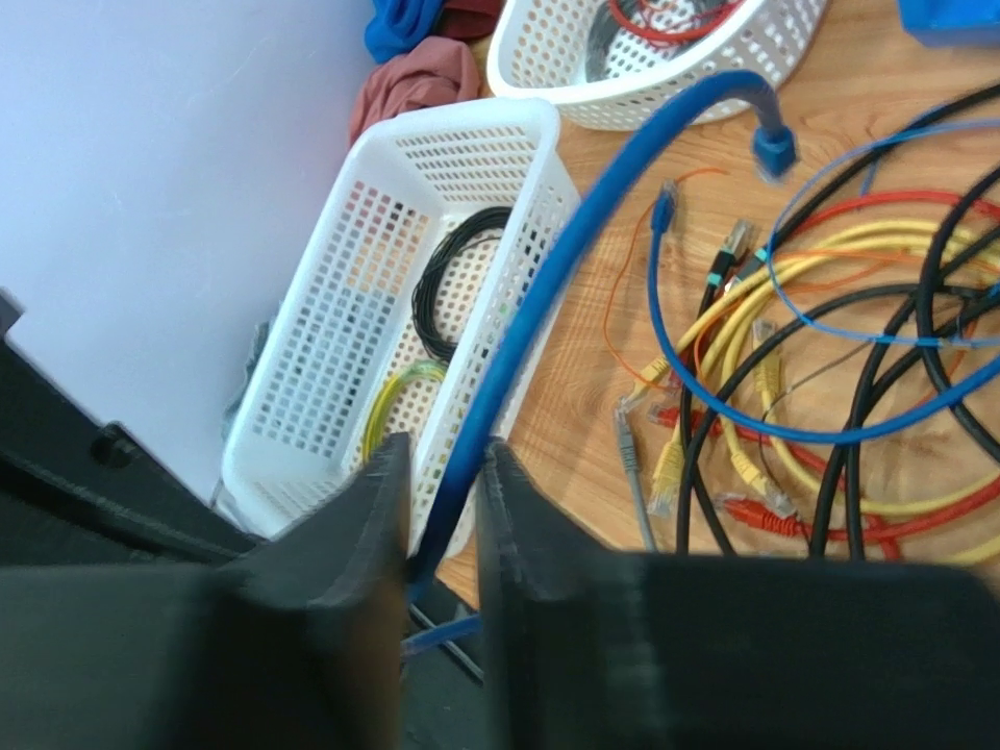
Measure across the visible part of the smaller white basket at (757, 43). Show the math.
Real span ~ 21.9 cm
Edge pixels: (486, 65), (796, 65)
Span in pixels = 796 - 486 = 310 px
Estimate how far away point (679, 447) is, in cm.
37.4
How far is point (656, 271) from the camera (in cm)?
41.8
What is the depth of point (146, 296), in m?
0.715
